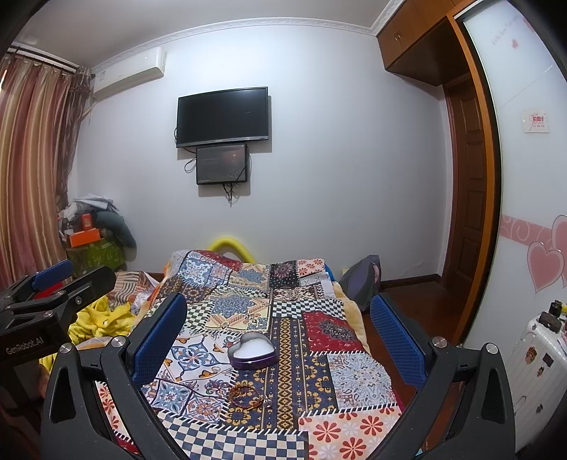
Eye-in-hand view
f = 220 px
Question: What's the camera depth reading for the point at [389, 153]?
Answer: Approximately 1.58m.

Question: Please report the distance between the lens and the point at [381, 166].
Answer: Its depth is about 1.61m.

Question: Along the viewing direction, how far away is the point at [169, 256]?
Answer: Looks like 1.75m.

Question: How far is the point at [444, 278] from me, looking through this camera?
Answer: Looks like 1.70m.

